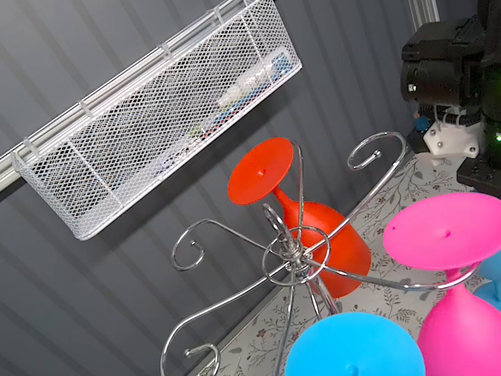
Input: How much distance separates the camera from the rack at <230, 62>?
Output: Maybe 51.7cm.
